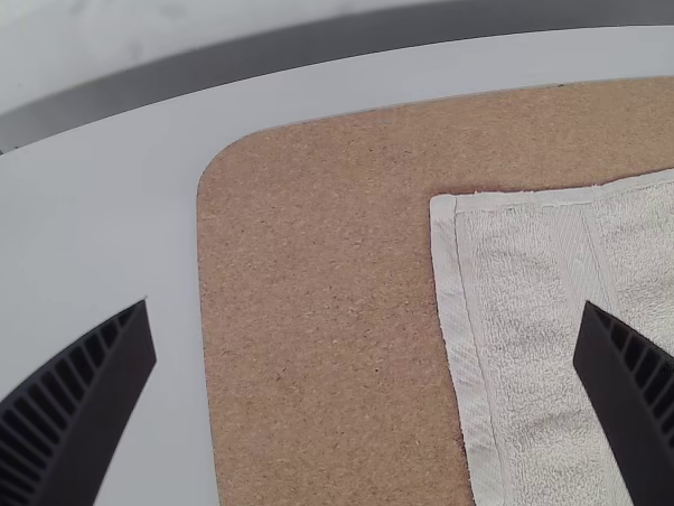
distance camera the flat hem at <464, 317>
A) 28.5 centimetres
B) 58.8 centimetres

A

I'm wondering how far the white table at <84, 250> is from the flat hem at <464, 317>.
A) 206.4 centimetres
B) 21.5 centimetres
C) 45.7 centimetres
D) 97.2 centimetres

B

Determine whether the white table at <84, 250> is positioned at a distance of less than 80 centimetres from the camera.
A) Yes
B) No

A

